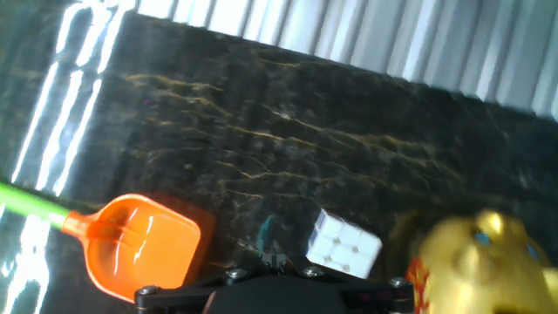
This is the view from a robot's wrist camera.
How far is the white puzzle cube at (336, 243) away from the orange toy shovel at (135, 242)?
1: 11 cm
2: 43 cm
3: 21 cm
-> 3
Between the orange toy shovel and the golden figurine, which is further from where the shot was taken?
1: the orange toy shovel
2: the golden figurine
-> 1
